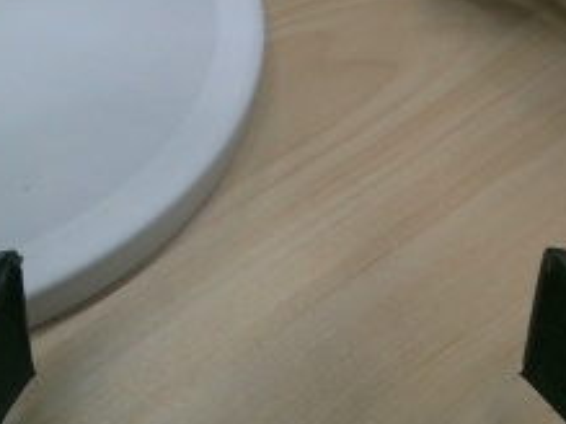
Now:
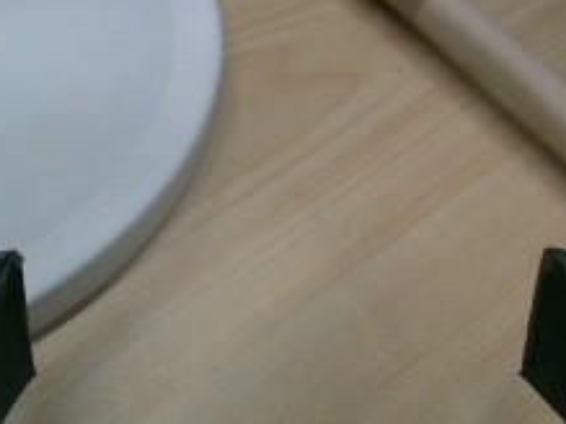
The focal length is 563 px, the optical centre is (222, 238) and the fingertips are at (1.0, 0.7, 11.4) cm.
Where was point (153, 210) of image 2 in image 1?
[196, 188]
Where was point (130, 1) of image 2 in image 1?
out of view
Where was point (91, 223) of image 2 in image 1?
[134, 200]
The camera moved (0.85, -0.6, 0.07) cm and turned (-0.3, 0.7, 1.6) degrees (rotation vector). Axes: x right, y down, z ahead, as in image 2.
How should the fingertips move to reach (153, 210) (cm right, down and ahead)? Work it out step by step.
Same point in image 1: (196, 188)
Lens distortion: small
Corrected for the turn = (196, 188) rotated by (0.3, -0.7, -1.6) degrees = (188, 186)
Disparity in x = 188 - 153 = 35 px
Pixels from centre = 188 - 222 = -34 px
Depth = (focal length × move right - pixels from centre × move ahead) / disparity = (563 × 0.85 - (-34) × 0.07) / 35 = (478.55 - (-2.38)) / 35 = 480.93 / 35 = 13.7 cm
Right of the camera = (x - centre x) × depth / focal length = (153 - 222) × 13.7 / 563 = -1.7 cm
Down from the camera = (y - centre y) × depth / focal length = (210 - 238) × 13.7 / 563 = -0.7 cm
From the fingertips = (right, down, depth) - fingertips = (-1.7, -0.7, 13.7) - (1.0, 0.7, 11.4) = (-2.7, -1.4, 2.3) cm
Would closing now pinch that exact spot? no
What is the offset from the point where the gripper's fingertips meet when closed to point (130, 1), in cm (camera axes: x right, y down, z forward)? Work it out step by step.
Same point in image 1: out of view, so can't triangulate
Depth ≈ 16.3 cm
Right of the camera = (x - centre x) × depth / focal length = (130 - 222) × 16.3 / 563 = -2.7 cm
Down from the camera = (y - centre y) × depth / focal length = (1 - 238) × 16.3 / 563 = -6.9 cm
From the fingertips = (right, down, depth) - fingertips = (-2.7, -6.9, 16.3) - (1.0, 0.7, 11.4) = (-3.7, -7.6, 4.9) cm
Would closing now pinch that exact spot? no
